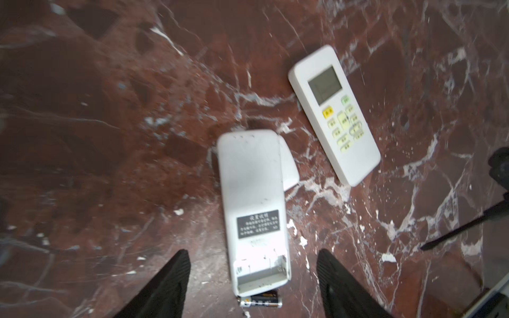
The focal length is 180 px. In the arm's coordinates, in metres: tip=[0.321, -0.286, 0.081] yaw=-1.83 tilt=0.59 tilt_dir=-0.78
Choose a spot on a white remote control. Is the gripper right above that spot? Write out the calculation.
White remote control: pixel (253, 210)
Spot straight below the gripper: (230, 227)
Gap right in the image: about 0.020 m
Gap up in the image: about 0.011 m
Image right, in the arm's axes = (cos(yaw), sin(yaw)) = (cos(-1.83), sin(-1.83)) = (-0.256, -0.967)
Image up, in the arm's axes = (-sin(yaw), cos(yaw)) = (0.967, -0.256)
Move = gap right * image right + gap up * image up = 0.020 * (-0.256, -0.967) + 0.011 * (0.967, -0.256) = (0.006, -0.022) m
New position = tip + move = (0.321, -0.286) + (0.006, -0.022) = (0.327, -0.308) m
Length of the move = sqrt(0.006^2 + (-0.022)^2) = 0.023 m
Lined up (within 0.02 m)? 0.023 >= 0.02, so no
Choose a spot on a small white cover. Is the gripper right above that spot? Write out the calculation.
Small white cover: pixel (289, 164)
Spot straight below the gripper: (230, 227)
Gap right in the image: about 0.062 m
Gap up in the image: about 0.047 m
Image right, in the arm's axes = (cos(yaw), sin(yaw)) = (cos(-1.83), sin(-1.83)) = (-0.256, -0.967)
Image up, in the arm's axes = (-sin(yaw), cos(yaw)) = (0.967, -0.256)
Move = gap right * image right + gap up * image up = 0.062 * (-0.256, -0.967) + 0.047 * (0.967, -0.256) = (0.030, -0.072) m
New position = tip + move = (0.321, -0.286) + (0.030, -0.072) = (0.351, -0.358) m
Length of the move = sqrt(0.030^2 + (-0.072)^2) = 0.078 m
Lined up (within 0.02 m)? 0.078 >= 0.02, so no
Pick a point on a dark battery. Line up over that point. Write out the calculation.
Dark battery: pixel (260, 301)
Spot straight below the gripper: (230, 227)
Gap right in the image: about 0.030 m
Gap up in the image: about -0.071 m
Image right, in the arm's axes = (cos(yaw), sin(yaw)) = (cos(-1.83), sin(-1.83)) = (-0.256, -0.967)
Image up, in the arm's axes = (-sin(yaw), cos(yaw)) = (0.967, -0.256)
Move = gap right * image right + gap up * image up = 0.030 * (-0.256, -0.967) + (-0.071) * (0.967, -0.256) = (-0.076, -0.011) m
New position = tip + move = (0.321, -0.286) + (-0.076, -0.011) = (0.245, -0.297) m
Length of the move = sqrt((-0.076)^2 + (-0.011)^2) = 0.077 m
Already lined up (within 0.02 m)? 0.077 >= 0.02, so no
